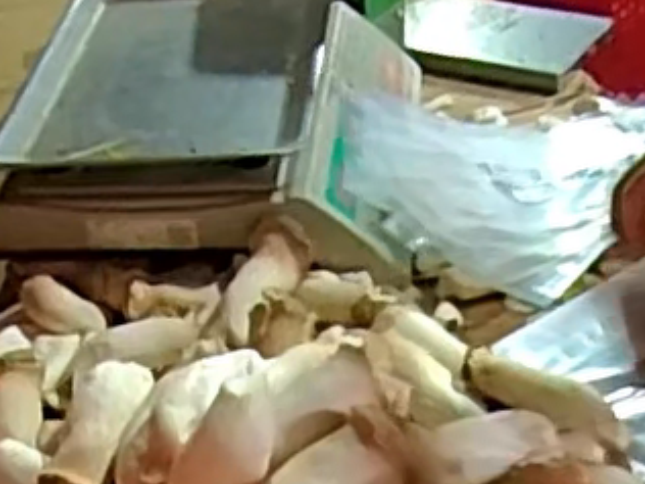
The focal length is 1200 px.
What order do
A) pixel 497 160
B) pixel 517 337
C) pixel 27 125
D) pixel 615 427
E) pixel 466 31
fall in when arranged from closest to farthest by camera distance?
1. pixel 615 427
2. pixel 517 337
3. pixel 27 125
4. pixel 497 160
5. pixel 466 31

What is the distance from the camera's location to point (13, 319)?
83.7 cm

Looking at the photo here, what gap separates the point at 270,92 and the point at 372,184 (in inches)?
4.21

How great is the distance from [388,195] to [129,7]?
0.323 meters

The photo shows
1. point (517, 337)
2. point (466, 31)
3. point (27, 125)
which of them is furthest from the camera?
point (466, 31)

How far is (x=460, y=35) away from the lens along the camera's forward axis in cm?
118.0

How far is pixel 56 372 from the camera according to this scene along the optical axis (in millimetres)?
799

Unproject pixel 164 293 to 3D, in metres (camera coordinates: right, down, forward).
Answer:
(-0.112, 0.036, 0.849)

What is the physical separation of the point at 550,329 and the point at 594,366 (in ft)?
0.122

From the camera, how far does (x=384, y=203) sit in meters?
0.879

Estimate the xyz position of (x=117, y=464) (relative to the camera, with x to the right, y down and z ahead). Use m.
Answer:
(-0.109, 0.118, 0.635)

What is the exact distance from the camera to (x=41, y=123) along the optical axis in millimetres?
890

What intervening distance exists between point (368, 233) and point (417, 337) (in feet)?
0.390

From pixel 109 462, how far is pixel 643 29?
0.926m

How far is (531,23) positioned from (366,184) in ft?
1.247

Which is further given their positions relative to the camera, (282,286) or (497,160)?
(497,160)

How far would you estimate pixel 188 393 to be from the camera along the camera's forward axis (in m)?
0.620

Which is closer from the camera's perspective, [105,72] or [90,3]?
[105,72]

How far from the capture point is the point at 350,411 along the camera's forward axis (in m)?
0.622

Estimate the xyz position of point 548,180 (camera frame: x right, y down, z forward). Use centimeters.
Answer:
(17.6, -4.8, 95.5)

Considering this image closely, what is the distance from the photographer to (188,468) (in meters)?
0.582

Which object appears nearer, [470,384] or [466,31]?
[470,384]

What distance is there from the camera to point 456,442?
636 millimetres
